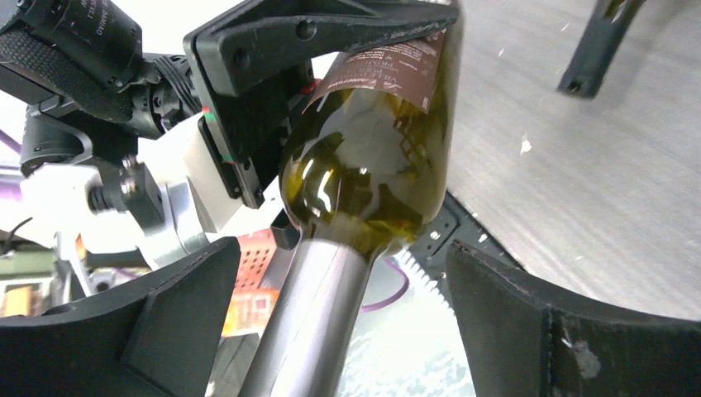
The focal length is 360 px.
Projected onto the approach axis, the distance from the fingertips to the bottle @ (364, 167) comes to 1 cm.
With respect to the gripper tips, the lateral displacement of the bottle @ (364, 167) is 1 cm right.
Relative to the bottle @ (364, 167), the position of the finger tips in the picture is lower.
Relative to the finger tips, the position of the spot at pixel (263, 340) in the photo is lower.
